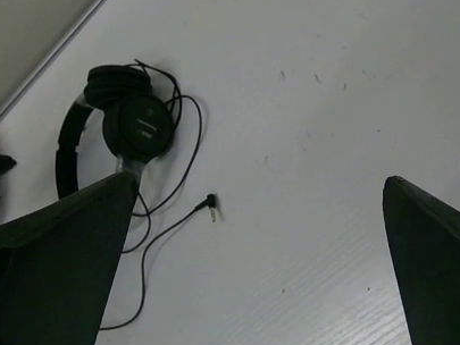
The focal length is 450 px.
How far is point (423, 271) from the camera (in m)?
0.110
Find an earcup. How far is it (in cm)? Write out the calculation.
Pixel: (138, 121)
Endpoints: (107, 144), (170, 113)
Apparent span = √((170 - 107)² + (144 - 113)²) = 70 px
Real span ≈ 6.8 cm
Distance from the camera = focal length · real span / apparent span = 450 · 6.8 / 70 = 43.7 cm
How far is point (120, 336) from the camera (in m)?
0.431
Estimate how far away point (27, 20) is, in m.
0.617
